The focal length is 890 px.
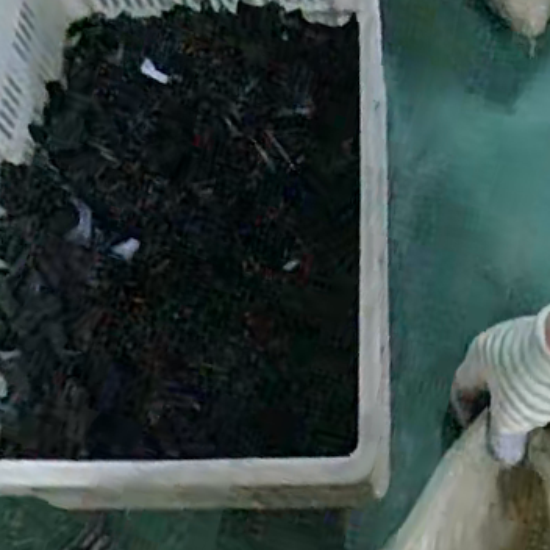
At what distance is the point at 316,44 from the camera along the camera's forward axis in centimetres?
118.0

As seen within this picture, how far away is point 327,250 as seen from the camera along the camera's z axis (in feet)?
3.47

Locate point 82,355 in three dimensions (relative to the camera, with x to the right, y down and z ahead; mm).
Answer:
(-220, 89, 1084)

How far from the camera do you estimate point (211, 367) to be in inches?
42.83

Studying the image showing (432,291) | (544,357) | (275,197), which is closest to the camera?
(544,357)

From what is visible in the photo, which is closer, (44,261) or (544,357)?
(544,357)

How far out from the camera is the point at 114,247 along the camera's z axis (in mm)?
1029

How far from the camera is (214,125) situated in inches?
41.74

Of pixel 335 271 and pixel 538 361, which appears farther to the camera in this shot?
pixel 335 271

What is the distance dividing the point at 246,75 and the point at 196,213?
182mm

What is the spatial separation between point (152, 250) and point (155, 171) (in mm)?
94

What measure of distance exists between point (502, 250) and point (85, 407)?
712 millimetres

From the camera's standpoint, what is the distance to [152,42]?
118.1 cm

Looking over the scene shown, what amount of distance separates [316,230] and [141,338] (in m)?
0.24

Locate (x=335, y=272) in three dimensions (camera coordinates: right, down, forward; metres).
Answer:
(0.071, -0.003, 1.065)

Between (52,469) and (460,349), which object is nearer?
(52,469)

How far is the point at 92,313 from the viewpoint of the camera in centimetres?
109.1

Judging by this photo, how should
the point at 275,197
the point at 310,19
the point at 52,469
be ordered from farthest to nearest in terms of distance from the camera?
1. the point at 310,19
2. the point at 275,197
3. the point at 52,469

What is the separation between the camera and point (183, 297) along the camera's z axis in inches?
42.79

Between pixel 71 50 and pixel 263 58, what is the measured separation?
0.29m

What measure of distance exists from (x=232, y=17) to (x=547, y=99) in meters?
0.60

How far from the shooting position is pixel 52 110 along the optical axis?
1203mm

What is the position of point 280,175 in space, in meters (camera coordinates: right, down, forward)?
(0.006, -0.117, 1.052)
